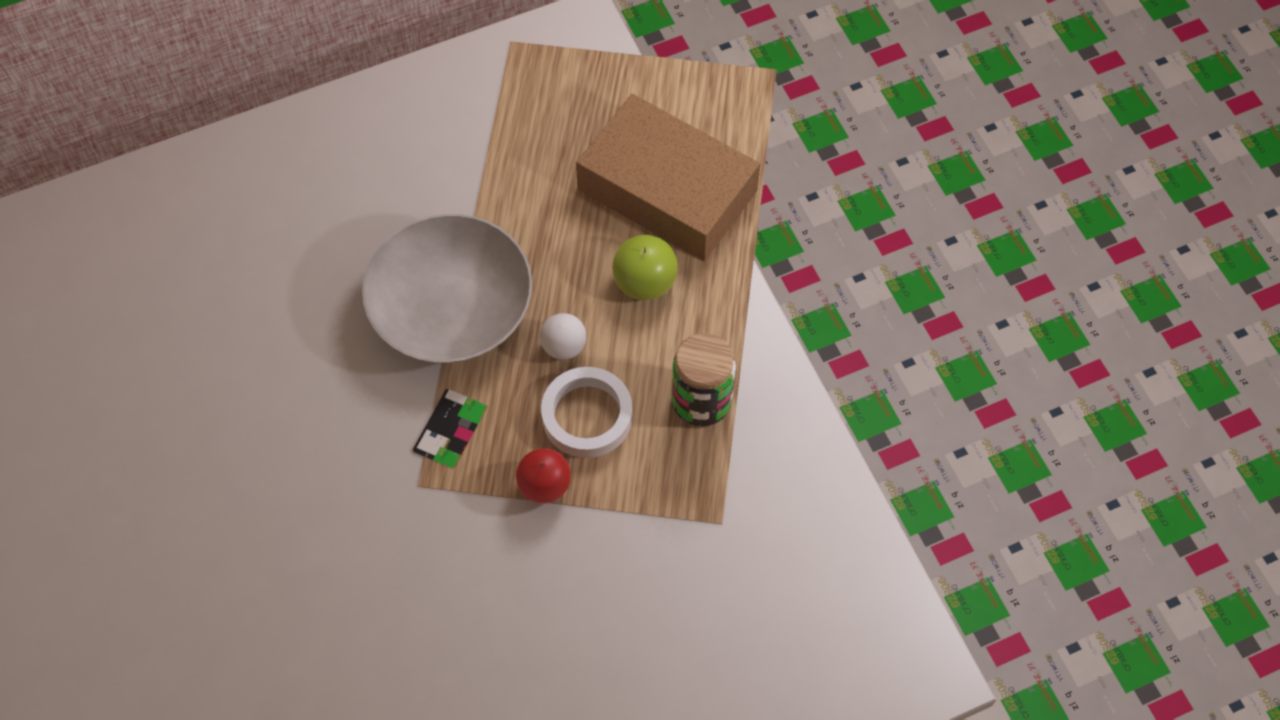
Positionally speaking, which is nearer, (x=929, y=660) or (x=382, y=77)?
(x=929, y=660)

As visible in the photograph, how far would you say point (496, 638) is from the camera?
1.799 metres

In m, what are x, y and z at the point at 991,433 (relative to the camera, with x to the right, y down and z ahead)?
(0.558, 0.117, 2.666)

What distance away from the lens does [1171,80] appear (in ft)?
9.752

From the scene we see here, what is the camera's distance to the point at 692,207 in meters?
1.968

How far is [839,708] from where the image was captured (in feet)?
5.788

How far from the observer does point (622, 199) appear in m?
2.002

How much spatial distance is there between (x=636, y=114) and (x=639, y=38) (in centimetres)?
102.9

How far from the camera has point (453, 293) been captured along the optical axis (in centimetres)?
198.3

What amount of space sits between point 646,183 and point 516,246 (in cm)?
17.1

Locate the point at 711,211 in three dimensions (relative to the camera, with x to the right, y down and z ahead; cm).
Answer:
(8.4, -17.4, 196.5)

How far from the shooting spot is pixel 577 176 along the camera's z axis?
2.023 m

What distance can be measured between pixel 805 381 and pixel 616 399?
8.64 inches

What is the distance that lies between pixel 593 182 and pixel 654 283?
0.165 metres

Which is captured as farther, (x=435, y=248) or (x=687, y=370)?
(x=435, y=248)

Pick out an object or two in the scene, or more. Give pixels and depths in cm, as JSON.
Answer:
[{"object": "bowl", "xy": [447, 288], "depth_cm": 198.6}]

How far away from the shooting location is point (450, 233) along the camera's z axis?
6.539ft

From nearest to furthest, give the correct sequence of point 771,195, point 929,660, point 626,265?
point 929,660
point 626,265
point 771,195
